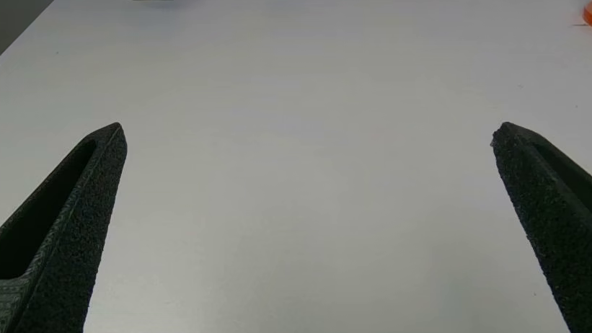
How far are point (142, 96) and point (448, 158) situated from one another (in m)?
0.241

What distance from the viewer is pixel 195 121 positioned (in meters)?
0.348

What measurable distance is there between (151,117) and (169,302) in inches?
6.51

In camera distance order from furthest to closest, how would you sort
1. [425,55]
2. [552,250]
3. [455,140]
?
[425,55] → [455,140] → [552,250]

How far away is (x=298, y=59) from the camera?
41.7 centimetres

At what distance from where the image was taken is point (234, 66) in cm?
40.8

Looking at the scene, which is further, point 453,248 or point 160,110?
point 160,110

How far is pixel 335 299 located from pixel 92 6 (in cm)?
44.8

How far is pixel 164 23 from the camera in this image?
477mm

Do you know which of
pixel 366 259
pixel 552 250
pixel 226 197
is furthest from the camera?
pixel 226 197

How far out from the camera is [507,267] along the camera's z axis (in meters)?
0.254

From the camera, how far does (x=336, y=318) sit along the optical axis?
232mm

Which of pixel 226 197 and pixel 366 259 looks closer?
pixel 366 259

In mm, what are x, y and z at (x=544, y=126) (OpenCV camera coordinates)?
(179, -29, 343)

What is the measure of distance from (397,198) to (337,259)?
0.061m

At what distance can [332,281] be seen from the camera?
247mm

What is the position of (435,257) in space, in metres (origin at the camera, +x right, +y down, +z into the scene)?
(0.075, 0.049, 0.258)

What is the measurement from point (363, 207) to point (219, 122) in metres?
0.130

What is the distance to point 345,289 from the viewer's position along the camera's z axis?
24.3 centimetres

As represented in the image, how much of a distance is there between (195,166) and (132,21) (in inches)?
9.94

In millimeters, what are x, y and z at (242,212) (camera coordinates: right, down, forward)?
(-33, 28, 282)

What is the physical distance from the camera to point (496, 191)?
294 mm

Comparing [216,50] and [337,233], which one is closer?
[337,233]
